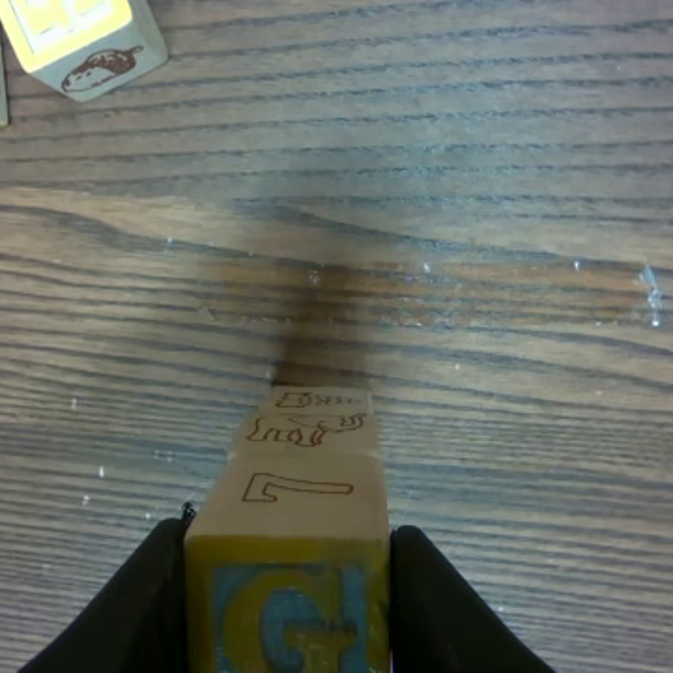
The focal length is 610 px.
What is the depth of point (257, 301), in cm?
17.8
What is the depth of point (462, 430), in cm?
17.8
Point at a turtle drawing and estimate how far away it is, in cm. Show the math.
Position in the image: (109, 64)
Edges: (63, 85), (140, 48)
Apparent size = √((140 - 63)² + (85 - 48)²) = 85 px
Actual size ≈ 2.3 cm
Distance = focal length · actual size / apparent size = 610 · 2.3 / 85 = 16.5 cm
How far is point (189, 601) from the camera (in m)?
0.081
